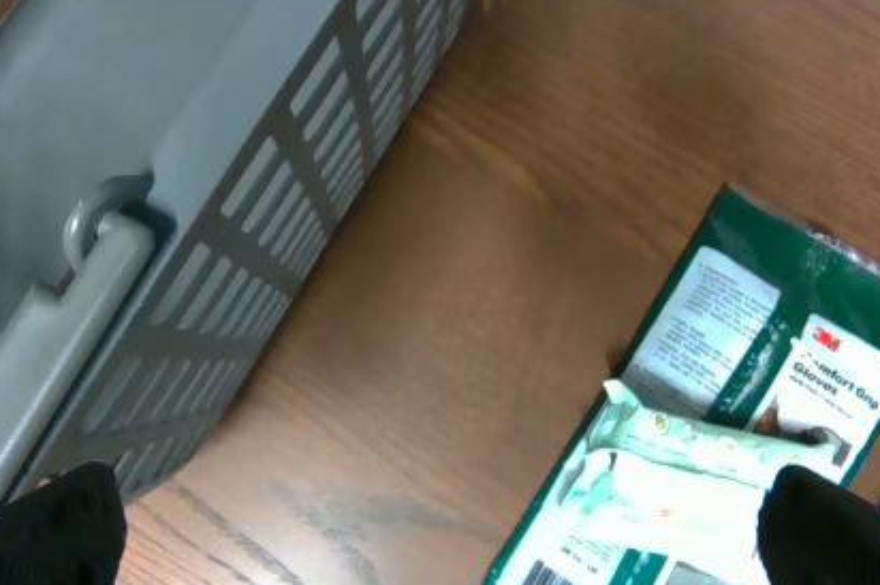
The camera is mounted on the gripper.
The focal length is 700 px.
Suppose the image is mirrored across its vertical midline. Is the grey basket at (67, 148) then left or right of centre?
right
If the image were flipped top to bottom before planning, on which side, right or left, would the green-and-white pack at (778, 351) appear?
right
If you pull the green-and-white pack at (778, 351) toward the centre of the photo, on which side of it are you, right or left?
left
